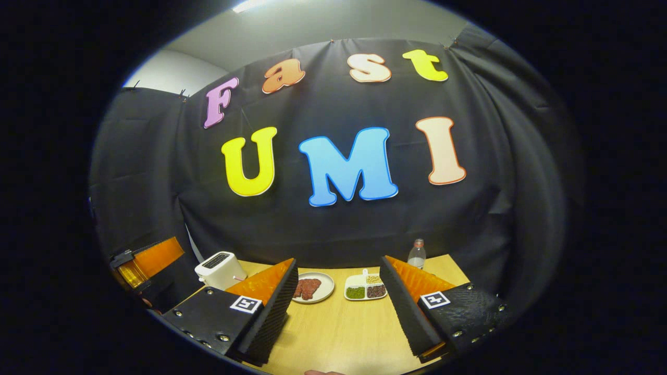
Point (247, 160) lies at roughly 0.67 m from the camera.
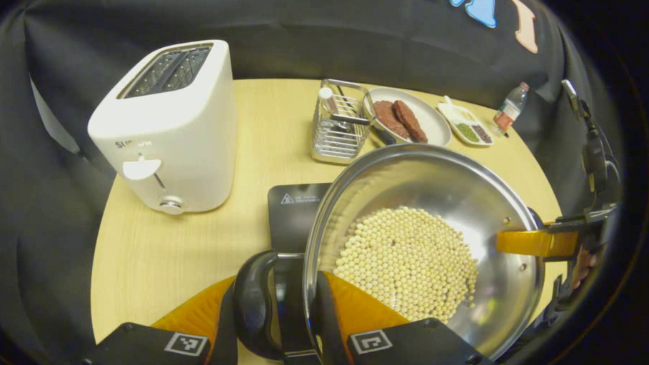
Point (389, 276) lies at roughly 0.20 m from the camera.
